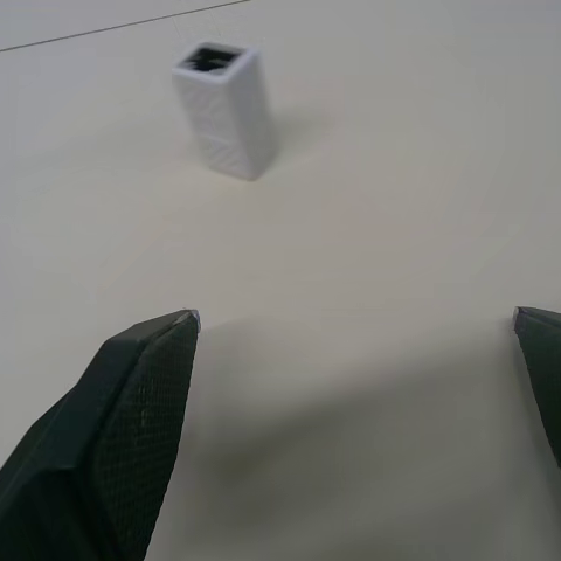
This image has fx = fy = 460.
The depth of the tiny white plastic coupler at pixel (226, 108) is 115 mm.
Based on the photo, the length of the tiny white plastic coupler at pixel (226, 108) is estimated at 35 mm.
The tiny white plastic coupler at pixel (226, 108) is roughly 22 mm across.
